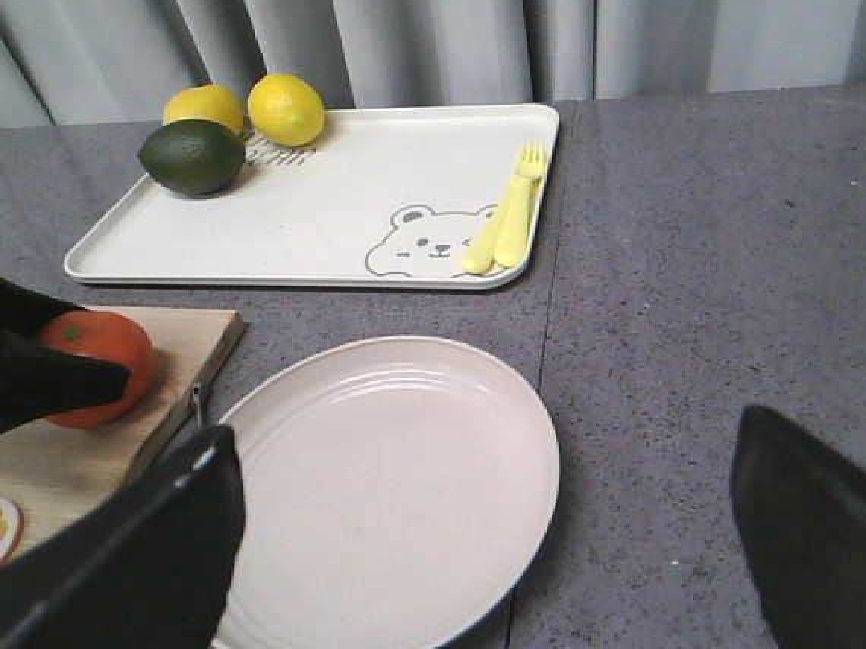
Give the depth of the wooden cutting board at (58, 473) relative to the camera. 42.4 centimeters
Is the plate at (400, 462) to your left, gripper-wise? Answer yes or no. yes
Would moving the gripper 10 centimeters in its pointing direction leave it still before the plate at (400, 462)? Answer yes or no. yes
Operator question: is the wooden cutting board at (58, 473) on the right of the gripper? Answer yes or no. no
